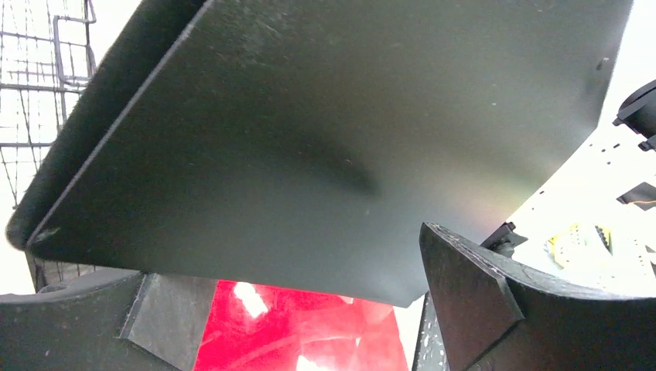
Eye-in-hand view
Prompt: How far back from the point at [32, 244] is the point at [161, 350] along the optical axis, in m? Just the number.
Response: 0.024

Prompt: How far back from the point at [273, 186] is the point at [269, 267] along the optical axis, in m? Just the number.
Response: 0.025

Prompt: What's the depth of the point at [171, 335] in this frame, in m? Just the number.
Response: 0.097

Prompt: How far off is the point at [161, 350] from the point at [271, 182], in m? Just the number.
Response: 0.056

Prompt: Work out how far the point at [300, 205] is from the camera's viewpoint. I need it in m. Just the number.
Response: 0.104

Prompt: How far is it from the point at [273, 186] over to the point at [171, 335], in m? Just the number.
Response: 0.054

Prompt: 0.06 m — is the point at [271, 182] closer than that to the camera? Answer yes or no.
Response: No

